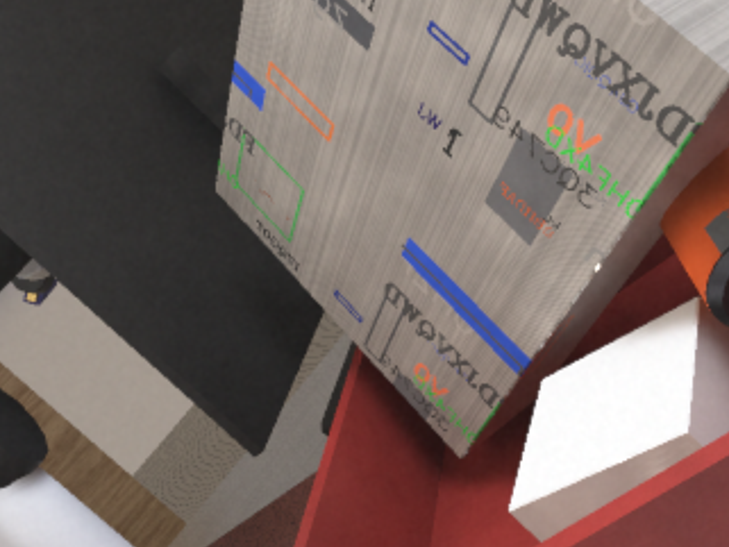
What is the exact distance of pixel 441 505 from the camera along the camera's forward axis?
0.573 meters

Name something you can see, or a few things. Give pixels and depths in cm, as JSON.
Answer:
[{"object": "monitor", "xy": [103, 135], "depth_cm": 66.2}]

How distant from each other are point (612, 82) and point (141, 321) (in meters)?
0.323

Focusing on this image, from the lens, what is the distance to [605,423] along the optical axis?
387 mm

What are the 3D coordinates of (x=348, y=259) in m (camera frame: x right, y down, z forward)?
(-0.008, -0.007, 0.541)

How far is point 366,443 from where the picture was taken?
0.563 metres

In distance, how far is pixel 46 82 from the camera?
2.132 feet

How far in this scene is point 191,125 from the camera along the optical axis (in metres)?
0.745

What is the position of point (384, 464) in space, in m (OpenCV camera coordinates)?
(0.011, 0.102, 0.564)

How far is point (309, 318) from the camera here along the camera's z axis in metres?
0.712

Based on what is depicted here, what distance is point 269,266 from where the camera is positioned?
0.713 m

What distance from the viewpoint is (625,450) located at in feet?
1.196
